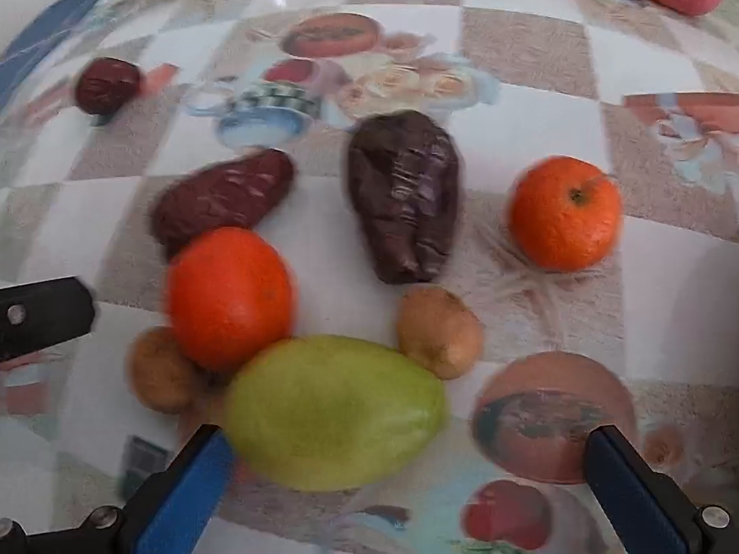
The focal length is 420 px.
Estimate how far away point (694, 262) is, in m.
0.129
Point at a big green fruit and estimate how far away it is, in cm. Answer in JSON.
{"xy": [336, 410], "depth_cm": 8.5}
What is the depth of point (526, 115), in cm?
15.3
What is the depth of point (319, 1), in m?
0.190
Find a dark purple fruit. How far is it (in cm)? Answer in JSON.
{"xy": [403, 193], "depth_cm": 11.4}
